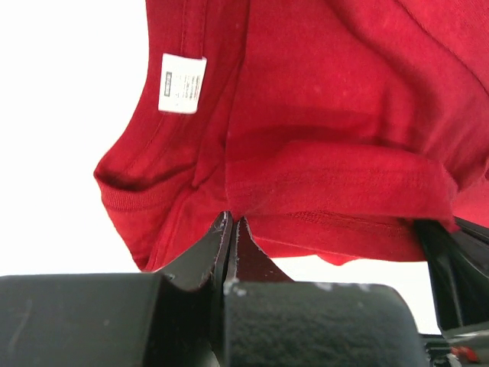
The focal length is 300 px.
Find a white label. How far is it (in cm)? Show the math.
Location: (182, 83)
Opposite edges: (178, 112), (184, 57)
Apparent size = √((184 − 178)² + (112 − 57)²) = 55 px
Physical size ≈ 2.6 cm
Depth = focal length × physical size ÷ apparent size = 300 × 2.6 ÷ 55 = 14.2 cm
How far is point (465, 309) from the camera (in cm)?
17.4
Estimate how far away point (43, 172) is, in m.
0.171
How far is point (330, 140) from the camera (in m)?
0.181
